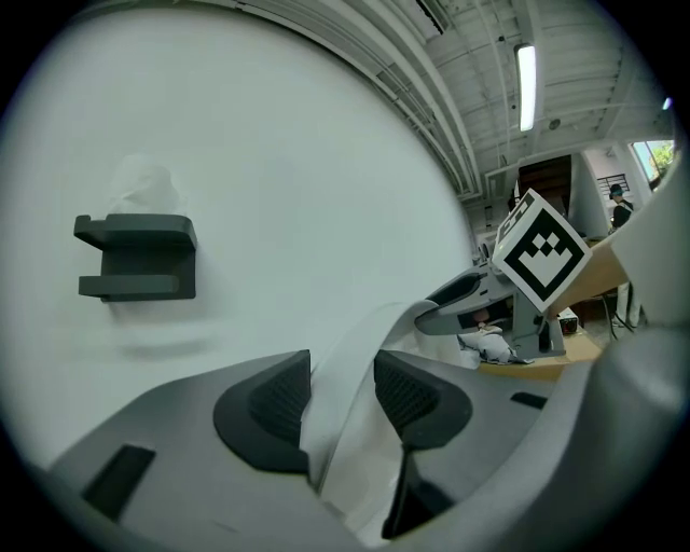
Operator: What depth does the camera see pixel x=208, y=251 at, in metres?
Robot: It's about 0.230 metres away.
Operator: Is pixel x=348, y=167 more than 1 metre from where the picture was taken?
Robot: No.
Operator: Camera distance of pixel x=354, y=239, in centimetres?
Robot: That's 47.1 centimetres.
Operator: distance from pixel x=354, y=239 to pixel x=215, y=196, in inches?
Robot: I'd say 14.1 inches.
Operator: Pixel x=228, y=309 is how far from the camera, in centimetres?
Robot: It's roughly 24.2 centimetres from the lens.
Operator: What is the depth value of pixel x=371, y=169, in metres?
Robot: I'd estimate 0.604 metres.
